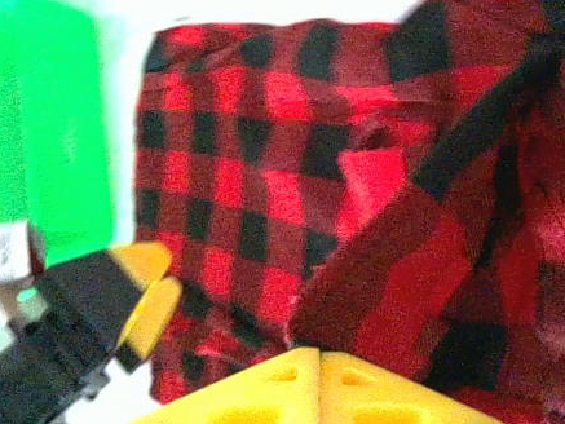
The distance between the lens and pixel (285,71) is 14.2 inches.
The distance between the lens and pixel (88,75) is 23.9 inches.
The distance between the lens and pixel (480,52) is 10.4 inches.
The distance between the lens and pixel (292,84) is 14.1 inches.
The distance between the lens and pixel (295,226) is 15.1 inches.
